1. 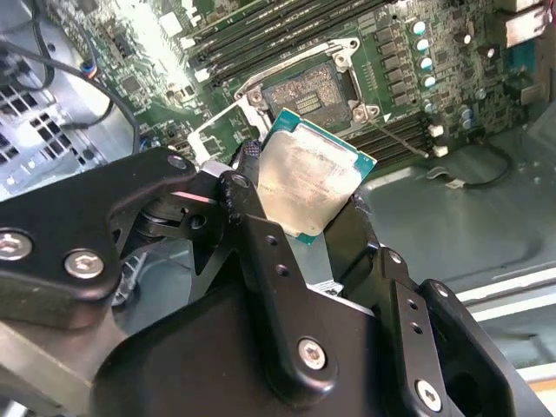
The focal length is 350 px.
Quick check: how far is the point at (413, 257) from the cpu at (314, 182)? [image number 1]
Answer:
131 millimeters
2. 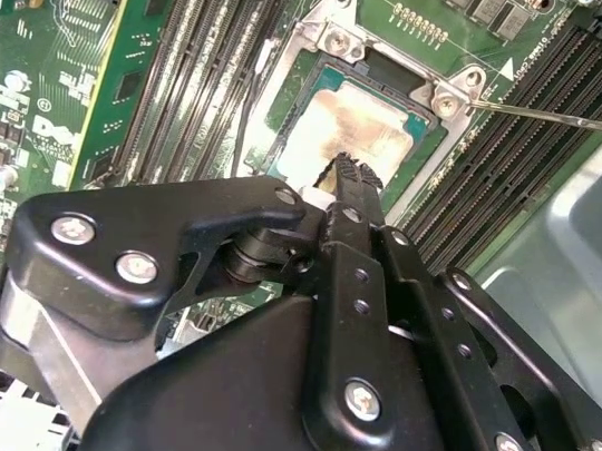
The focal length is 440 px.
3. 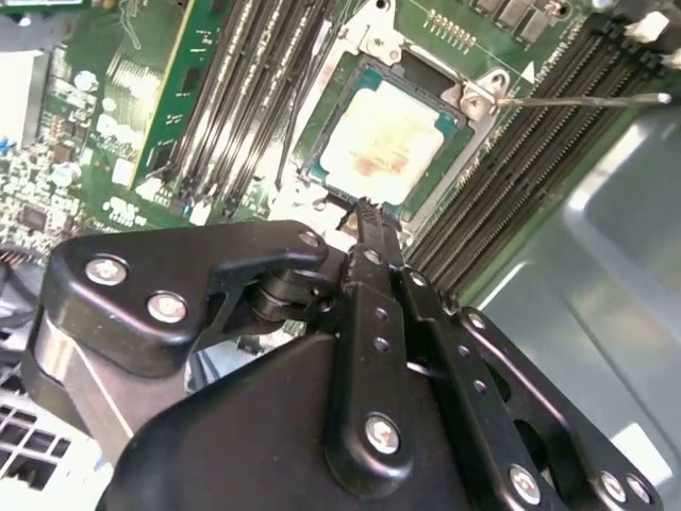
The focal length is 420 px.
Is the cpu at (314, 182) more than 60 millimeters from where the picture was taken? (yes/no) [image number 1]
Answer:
yes
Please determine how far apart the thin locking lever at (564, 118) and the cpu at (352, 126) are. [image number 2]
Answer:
71 millimeters
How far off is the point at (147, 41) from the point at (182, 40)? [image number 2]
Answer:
14 millimeters
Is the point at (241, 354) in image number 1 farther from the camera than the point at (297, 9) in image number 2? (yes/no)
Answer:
no
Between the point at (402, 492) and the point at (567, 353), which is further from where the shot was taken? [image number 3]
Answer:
the point at (567, 353)
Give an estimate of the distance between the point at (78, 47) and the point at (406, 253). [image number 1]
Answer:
284 millimeters
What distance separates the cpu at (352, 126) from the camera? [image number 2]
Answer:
163 millimeters
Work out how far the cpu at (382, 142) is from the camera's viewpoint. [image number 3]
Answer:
178 millimeters
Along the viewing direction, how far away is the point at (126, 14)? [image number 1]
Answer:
242 millimeters
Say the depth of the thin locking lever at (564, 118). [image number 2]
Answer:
117 millimeters
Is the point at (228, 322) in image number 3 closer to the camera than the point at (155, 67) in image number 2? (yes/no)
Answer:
yes
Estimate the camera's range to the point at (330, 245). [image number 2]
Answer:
101 millimeters
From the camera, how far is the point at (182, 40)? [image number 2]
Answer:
154 millimeters
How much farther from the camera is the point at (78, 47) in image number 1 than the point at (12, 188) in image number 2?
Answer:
62 millimeters
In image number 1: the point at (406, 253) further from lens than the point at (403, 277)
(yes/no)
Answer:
yes
